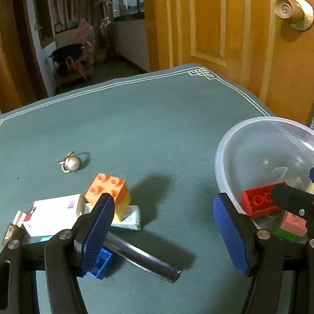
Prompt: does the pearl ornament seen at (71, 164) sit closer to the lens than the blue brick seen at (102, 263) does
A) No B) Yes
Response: A

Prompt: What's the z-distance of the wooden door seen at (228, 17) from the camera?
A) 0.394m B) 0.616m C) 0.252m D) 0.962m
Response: A

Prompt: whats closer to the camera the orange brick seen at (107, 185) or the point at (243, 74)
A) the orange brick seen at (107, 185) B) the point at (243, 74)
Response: A

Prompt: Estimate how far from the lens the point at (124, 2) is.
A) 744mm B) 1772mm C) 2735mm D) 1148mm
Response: C

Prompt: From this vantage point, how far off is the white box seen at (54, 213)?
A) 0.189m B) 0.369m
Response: A

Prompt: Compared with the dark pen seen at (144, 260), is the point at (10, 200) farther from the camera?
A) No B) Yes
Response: B

